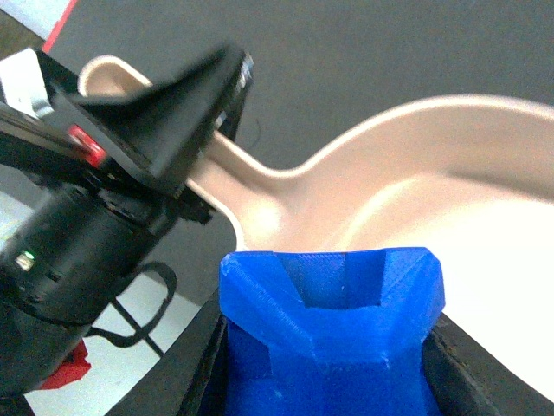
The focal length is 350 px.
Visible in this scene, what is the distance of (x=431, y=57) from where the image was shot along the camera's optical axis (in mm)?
364

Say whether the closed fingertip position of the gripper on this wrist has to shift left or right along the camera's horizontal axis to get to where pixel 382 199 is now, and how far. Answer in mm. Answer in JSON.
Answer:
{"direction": "right", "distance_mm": 50}

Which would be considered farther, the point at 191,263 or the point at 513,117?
the point at 191,263

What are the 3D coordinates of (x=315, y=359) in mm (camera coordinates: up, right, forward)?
(-25, 6, 60)

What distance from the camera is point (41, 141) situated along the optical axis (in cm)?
13.0

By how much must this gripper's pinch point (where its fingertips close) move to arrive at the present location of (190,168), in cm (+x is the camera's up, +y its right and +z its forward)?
(4.6, -5.4, 6.6)

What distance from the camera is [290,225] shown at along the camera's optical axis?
0.188 meters

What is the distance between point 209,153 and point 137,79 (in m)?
0.053

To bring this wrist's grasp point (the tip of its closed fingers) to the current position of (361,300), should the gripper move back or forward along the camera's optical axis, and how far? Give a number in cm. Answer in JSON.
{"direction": "back", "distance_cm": 2.0}

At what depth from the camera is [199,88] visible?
161 mm

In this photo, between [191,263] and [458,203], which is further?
[191,263]

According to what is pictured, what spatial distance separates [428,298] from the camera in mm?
71

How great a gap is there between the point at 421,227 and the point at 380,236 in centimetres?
2.3

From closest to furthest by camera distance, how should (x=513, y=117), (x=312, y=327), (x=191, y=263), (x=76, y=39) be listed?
(x=312, y=327), (x=513, y=117), (x=191, y=263), (x=76, y=39)

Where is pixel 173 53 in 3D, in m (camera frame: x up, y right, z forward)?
(0.274, -0.183, 0.579)

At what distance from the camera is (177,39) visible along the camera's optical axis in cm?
58.4

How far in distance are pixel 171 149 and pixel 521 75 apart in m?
0.324

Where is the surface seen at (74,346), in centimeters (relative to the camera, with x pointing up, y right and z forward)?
(-7.1, -11.3, 18.8)

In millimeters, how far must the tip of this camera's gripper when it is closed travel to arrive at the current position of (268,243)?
76

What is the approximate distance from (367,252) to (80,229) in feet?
0.475

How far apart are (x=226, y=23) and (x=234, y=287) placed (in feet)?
1.870

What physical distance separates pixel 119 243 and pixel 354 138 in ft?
0.431

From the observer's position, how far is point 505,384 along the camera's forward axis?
2.54 inches

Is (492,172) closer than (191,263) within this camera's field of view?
Yes

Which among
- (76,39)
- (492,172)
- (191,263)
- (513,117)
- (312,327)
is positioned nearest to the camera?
(312,327)

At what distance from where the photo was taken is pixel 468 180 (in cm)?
18.7

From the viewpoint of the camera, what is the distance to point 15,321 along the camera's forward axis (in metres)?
0.163
